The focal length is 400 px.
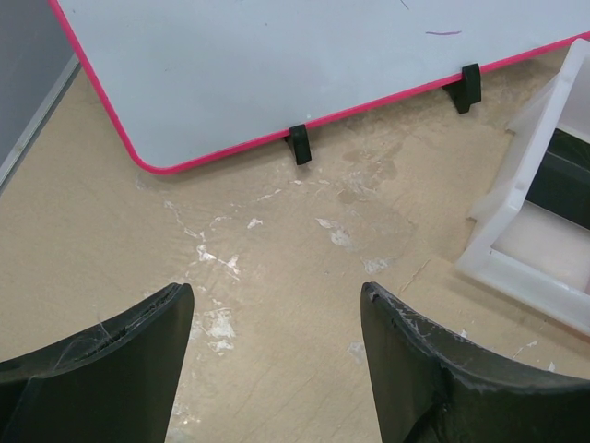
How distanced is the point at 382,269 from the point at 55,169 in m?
0.299

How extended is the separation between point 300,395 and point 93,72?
28.4cm

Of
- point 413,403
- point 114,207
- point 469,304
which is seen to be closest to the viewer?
point 413,403

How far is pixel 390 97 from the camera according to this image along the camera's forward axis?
1.066 feet

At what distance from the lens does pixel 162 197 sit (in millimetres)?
343

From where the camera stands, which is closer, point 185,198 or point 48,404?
point 48,404

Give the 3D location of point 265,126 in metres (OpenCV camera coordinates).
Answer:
(-0.023, -0.076, 0.320)

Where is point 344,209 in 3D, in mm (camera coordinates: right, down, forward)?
(42, -10, 337)

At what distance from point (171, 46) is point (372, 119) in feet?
0.582

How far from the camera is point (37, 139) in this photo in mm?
360

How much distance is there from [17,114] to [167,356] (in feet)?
1.263

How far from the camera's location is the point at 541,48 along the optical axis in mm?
326

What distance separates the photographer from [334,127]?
354mm

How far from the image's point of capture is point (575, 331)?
0.311 metres

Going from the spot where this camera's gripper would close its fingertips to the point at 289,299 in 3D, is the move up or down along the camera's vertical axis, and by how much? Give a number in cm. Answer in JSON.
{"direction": "down", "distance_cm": 3.7}

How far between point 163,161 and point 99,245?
0.093m

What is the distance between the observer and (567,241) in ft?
1.063

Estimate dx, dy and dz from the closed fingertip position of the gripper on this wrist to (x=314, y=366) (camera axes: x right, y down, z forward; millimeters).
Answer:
(23, 88, 162)

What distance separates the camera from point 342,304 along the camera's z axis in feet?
1.050

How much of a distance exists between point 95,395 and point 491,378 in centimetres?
7.1

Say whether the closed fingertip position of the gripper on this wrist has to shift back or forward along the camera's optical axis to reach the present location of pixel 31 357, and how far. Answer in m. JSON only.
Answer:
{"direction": "back", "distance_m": 0.071}

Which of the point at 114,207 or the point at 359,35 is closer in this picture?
the point at 359,35

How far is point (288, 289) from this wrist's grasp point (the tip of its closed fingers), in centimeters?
17.8

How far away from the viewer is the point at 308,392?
1.002 feet

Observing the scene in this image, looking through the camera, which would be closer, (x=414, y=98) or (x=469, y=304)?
(x=469, y=304)

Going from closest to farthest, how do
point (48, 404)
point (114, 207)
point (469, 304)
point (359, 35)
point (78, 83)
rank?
point (48, 404), point (359, 35), point (469, 304), point (114, 207), point (78, 83)

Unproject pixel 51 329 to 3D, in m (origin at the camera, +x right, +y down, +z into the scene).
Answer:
(-0.200, 0.088, 0.321)
